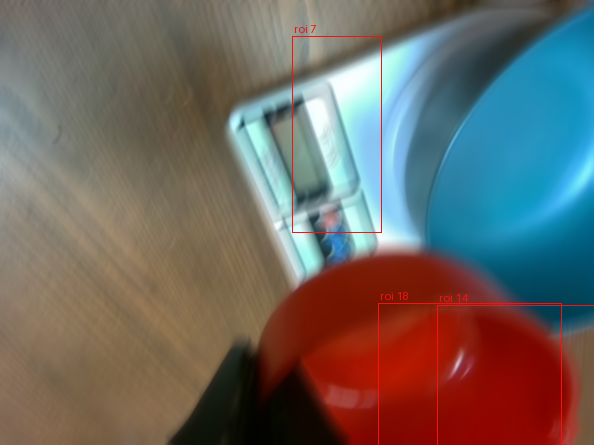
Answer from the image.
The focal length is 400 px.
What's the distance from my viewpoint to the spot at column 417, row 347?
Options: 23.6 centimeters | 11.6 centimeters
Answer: 11.6 centimeters
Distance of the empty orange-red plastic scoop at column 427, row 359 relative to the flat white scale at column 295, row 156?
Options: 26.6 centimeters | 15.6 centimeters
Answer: 15.6 centimeters
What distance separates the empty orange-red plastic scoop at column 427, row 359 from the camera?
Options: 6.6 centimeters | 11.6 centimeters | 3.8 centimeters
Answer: 11.6 centimeters
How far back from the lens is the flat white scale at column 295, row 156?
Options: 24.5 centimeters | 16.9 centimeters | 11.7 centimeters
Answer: 24.5 centimeters
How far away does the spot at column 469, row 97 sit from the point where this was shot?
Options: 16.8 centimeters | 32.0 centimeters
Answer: 16.8 centimeters
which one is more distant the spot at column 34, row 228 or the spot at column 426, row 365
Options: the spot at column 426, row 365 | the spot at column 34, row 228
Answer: the spot at column 34, row 228
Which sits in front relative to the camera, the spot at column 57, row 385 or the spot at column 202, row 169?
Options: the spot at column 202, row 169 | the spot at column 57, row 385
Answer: the spot at column 202, row 169
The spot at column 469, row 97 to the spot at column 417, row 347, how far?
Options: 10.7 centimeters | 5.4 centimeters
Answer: 10.7 centimeters
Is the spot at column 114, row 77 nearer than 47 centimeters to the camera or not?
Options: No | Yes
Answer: Yes
